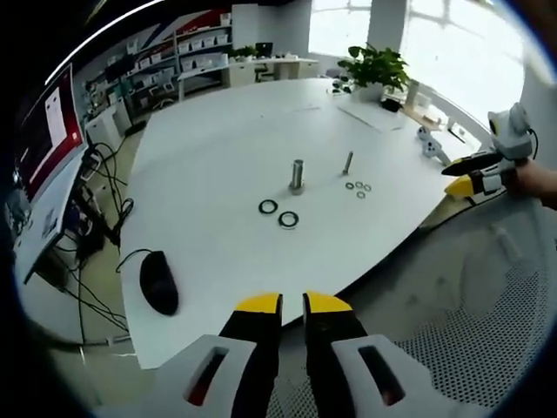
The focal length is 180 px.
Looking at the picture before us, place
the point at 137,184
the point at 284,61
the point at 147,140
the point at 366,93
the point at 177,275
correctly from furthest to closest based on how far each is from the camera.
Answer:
the point at 284,61 → the point at 366,93 → the point at 147,140 → the point at 137,184 → the point at 177,275

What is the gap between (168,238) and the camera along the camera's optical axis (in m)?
0.286

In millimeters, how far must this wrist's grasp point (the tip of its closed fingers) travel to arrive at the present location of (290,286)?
137

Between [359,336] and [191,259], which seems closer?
[359,336]

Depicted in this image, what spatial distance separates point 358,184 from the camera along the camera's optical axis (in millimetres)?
384

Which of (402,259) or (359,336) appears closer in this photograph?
(359,336)

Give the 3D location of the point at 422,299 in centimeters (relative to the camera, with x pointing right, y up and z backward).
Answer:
(22.1, -14.5, -22.2)

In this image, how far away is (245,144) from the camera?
472mm

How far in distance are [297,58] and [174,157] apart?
3.456m

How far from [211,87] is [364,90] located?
14.223ft

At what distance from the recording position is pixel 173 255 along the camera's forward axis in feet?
0.875

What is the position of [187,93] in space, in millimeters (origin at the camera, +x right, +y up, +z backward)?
(-2569, 2974, -3406)

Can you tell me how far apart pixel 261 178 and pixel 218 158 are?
0.476ft

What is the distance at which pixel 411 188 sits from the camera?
388mm

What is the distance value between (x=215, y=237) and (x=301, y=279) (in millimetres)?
159

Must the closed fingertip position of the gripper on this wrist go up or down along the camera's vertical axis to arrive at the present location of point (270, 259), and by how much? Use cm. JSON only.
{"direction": "down", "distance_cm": 2.3}

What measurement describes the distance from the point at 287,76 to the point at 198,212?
11.730ft

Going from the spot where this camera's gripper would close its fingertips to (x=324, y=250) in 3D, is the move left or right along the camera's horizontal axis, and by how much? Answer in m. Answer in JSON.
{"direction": "right", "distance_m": 0.058}

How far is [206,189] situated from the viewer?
36.2 cm

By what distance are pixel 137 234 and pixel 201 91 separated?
4.710 meters

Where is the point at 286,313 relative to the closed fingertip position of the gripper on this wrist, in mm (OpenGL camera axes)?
(-1, -89, -100)

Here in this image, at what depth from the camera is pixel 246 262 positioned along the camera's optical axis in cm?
27.0

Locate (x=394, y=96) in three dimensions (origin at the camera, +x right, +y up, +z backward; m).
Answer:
(0.726, 0.798, -0.934)

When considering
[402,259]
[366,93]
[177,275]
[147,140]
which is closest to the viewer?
[177,275]

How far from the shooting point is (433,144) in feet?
1.557

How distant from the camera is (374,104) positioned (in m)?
0.795

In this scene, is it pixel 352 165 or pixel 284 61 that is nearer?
pixel 352 165
